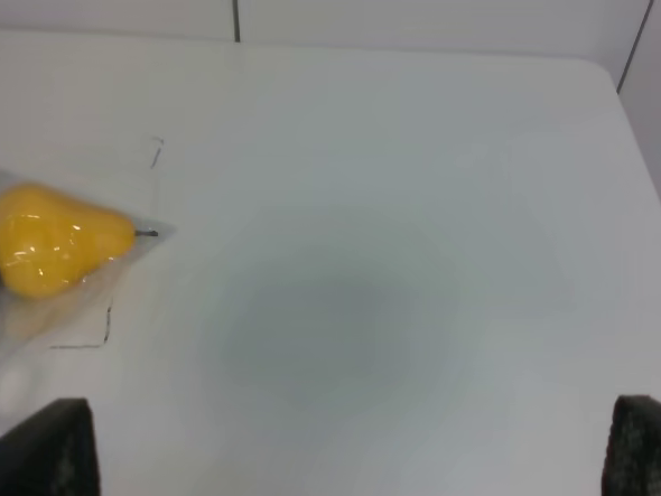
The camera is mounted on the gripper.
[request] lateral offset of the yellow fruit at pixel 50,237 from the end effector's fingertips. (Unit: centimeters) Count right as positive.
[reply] -17.4
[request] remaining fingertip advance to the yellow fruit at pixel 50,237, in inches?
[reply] 12.8
